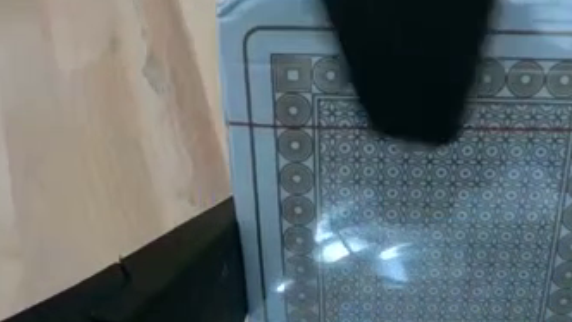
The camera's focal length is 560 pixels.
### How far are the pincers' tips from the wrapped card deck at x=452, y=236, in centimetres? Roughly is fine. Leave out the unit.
2

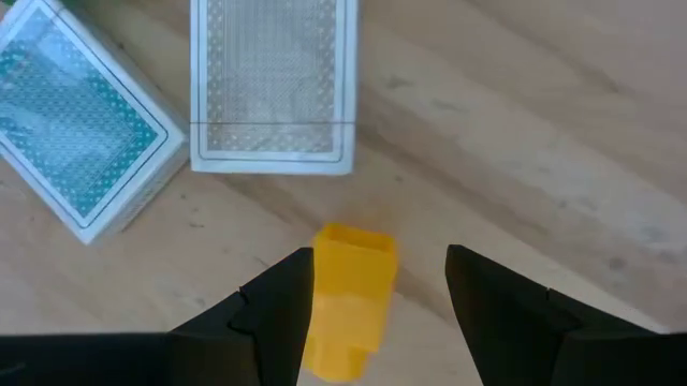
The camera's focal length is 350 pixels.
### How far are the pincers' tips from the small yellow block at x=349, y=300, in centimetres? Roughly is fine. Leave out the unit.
3

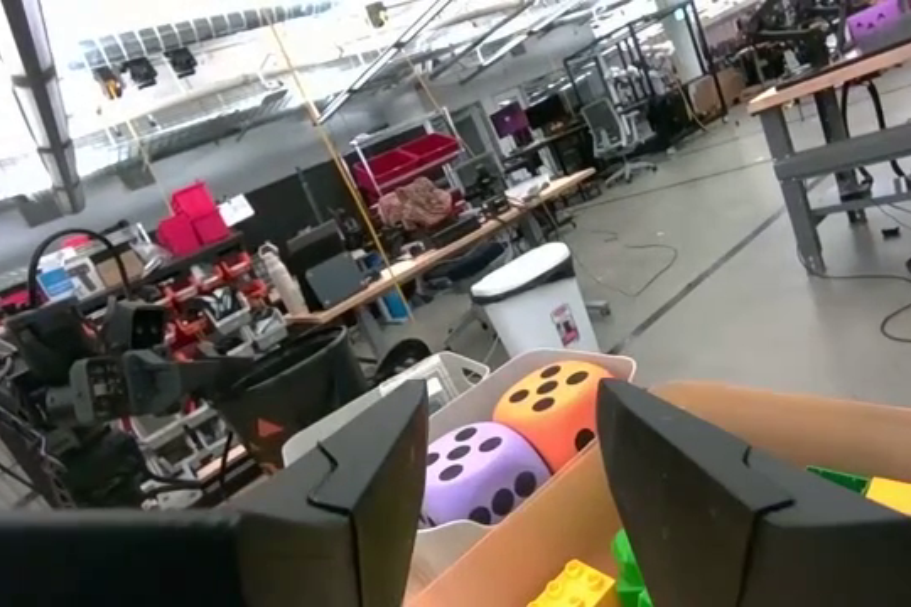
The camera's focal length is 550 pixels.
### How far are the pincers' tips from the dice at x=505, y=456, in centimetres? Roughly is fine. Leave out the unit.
24

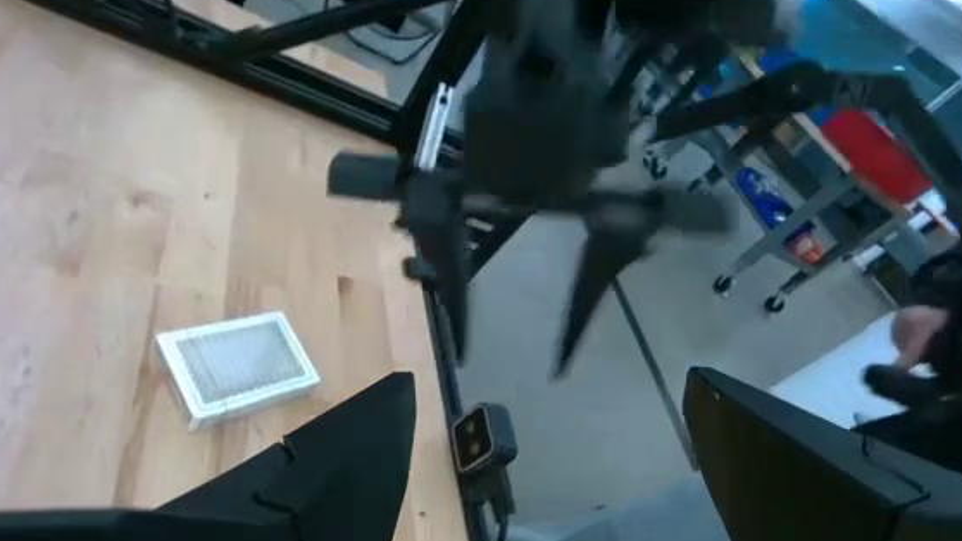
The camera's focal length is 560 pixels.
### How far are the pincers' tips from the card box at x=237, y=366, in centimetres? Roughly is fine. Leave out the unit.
33

